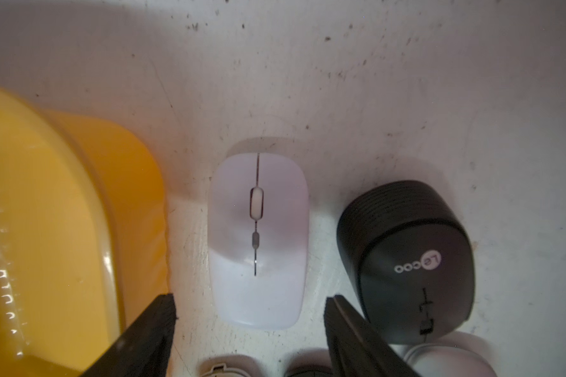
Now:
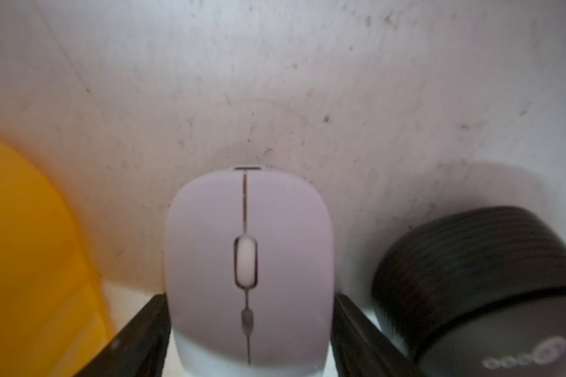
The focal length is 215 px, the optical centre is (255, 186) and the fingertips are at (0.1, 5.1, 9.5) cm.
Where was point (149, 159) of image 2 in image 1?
[200, 147]
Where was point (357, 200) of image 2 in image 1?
[327, 179]
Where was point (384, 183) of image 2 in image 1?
[344, 168]
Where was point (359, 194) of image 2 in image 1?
[328, 174]
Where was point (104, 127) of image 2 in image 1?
[177, 127]
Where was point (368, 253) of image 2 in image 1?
[335, 215]
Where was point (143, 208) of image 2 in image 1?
[193, 178]
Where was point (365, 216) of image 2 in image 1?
[333, 190]
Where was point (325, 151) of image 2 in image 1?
[307, 146]
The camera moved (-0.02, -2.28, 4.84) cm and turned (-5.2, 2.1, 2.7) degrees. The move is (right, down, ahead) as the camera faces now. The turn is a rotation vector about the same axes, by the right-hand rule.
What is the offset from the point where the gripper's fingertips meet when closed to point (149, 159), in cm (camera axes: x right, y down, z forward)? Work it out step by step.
Match in image 1: (200, 147)
Lens distortion: small
Without the rotation = (200, 147) rotated by (5.2, -2.1, -2.7) degrees = (188, 129)
Shift in x = 188 - 149 = 39 px
Pixels from centre = 188 - 255 = -67 px
Depth = (focal length · move right - pixels from centre · move ahead) / shift = (215 · (-0.02) - (-67) · 4.84) / 39 = (-4.3 - (-324.28)) / 39 = 319.98 / 39 = 8.2 cm
Right of the camera = (x - centre x) · depth / focal length = (149 - 255) · 8.2 / 215 = -4.0 cm
Down from the camera = (y - centre y) · depth / focal length = (159 - 186) · 8.2 / 215 = -1.0 cm
Offset = (right, down, depth) - fingertips = (-4.0, -1.0, 8.2) - (0.1, 5.1, 9.5) = (-4.1, -6.1, -1.3) cm
Would the fingertips close on that exact spot? no
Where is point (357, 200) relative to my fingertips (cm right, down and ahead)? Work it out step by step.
Match in image 1: (327, 179)
Lens distortion: small
Without the rotation = (327, 179) rotated by (5.2, -2.1, -2.7) degrees = (318, 156)
Shift in y = 156 - 200 = -44 px
Pixels from centre = 156 - 186 = -30 px
Depth = (focal length · move down - pixels from centre · move ahead) / shift = (215 · (-2.28) - (-30) · 4.84) / (-44) = (-490.2 - (-145.2)) / (-44) = -345 / (-44) = 7.8 cm
Right of the camera = (x - centre x) · depth / focal length = (357 - 255) · 7.8 / 215 = 3.7 cm
Down from the camera = (y - centre y) · depth / focal length = (200 - 186) · 7.8 / 215 = 0.5 cm
Offset = (right, down, depth) - fingertips = (3.7, 0.5, 7.8) - (0.1, 5.1, 9.5) = (3.6, -4.6, -1.7) cm
Would the fingertips close on that exact spot? no
